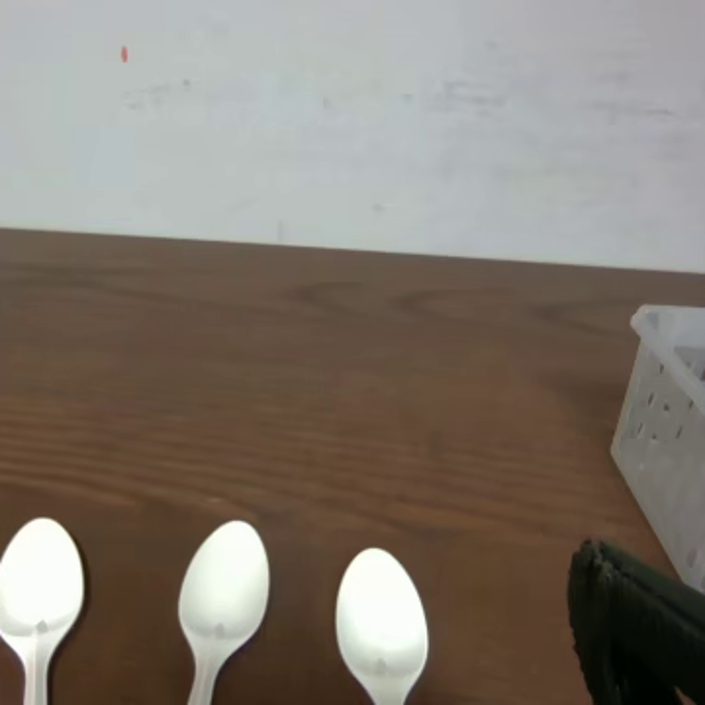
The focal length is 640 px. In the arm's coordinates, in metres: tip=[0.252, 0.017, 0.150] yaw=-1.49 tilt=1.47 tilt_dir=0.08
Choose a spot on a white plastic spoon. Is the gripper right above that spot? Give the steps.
White plastic spoon: at (380, 615)
Where the gripper would land: below the image
Error right in the image ≈ 0.054 m
Error up in the image ≈ 0.104 m
Image right, in the arm's axes = (cos(yaw), sin(yaw)) = (cos(-1.49), sin(-1.49)) = (0.081, -0.997)
Image up, in the arm's axes = (-sin(yaw), cos(yaw)) = (0.997, 0.081)
Move = error right × image right + error up × image up = 0.054 × (0.081, -0.997) + 0.104 × (0.997, 0.081) = (0.108, -0.045) m
Goal = tip + move = (0.252, 0.017) + (0.108, -0.045) = (0.360, -0.028) m
Distance to move = √(0.108² + (-0.045)²) = 0.117 m
Lined up (within 0.02 m)? 0.117 ≥ 0.02, so no
